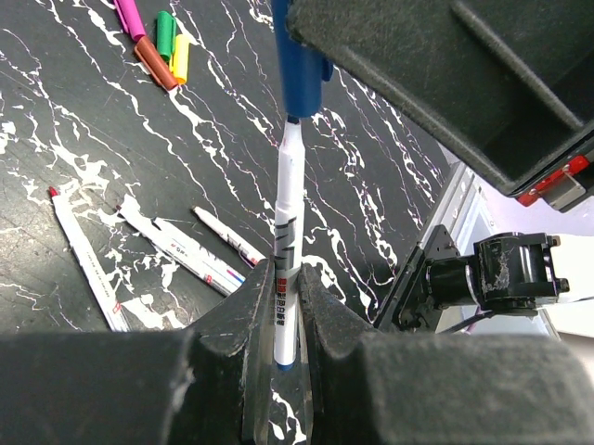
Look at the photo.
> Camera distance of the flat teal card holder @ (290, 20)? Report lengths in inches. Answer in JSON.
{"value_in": null}
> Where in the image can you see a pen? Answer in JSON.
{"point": [288, 213]}
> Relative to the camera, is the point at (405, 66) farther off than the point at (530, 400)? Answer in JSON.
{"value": true}
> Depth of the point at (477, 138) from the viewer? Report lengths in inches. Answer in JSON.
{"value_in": 4.1}
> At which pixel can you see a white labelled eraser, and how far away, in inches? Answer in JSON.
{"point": null, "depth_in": null}
